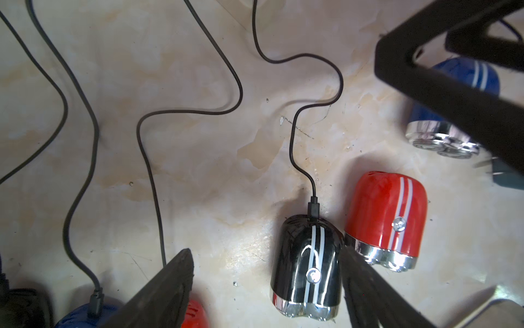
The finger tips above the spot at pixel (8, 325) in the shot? Yes.
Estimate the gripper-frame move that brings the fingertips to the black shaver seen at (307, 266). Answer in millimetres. Move the gripper 33 mm to the right, 40 mm down and 25 mm forward.
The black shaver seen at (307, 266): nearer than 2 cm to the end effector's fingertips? No
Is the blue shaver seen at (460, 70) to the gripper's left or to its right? Should be right.
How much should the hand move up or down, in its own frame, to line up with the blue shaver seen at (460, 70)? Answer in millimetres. In the tool frame, the vertical correction needed to align with the blue shaver seen at (460, 70) is 81 mm up.
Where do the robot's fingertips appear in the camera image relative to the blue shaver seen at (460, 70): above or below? In the camera image, the robot's fingertips are below the blue shaver seen at (460, 70).
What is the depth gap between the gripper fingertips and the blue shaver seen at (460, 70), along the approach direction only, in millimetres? Something like 92 mm.
